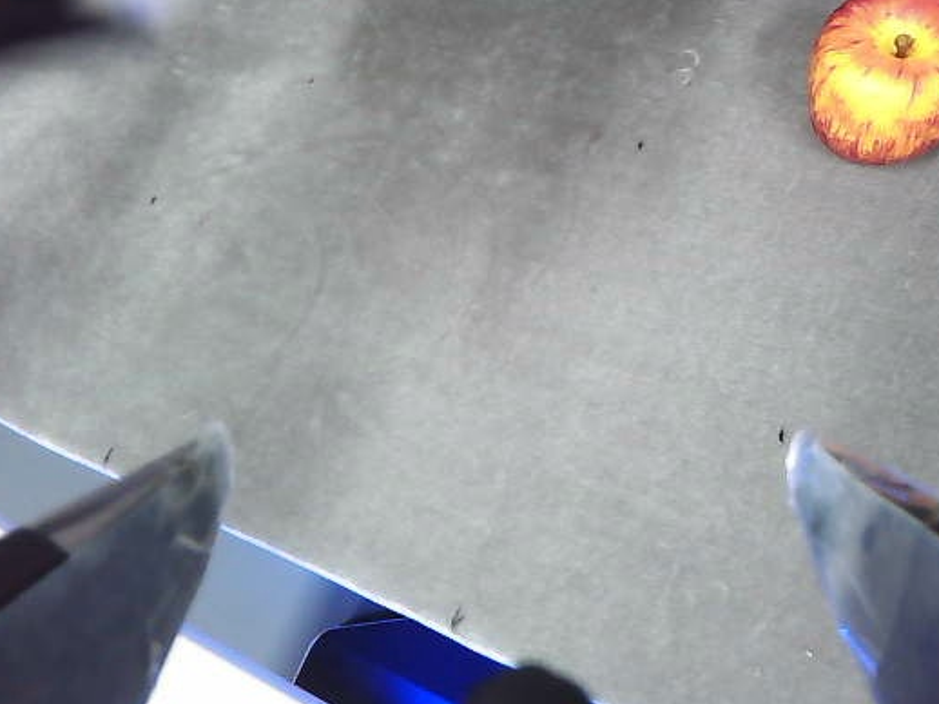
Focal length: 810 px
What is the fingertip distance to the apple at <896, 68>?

278mm

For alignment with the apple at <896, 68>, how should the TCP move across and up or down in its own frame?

right 154mm, up 38mm

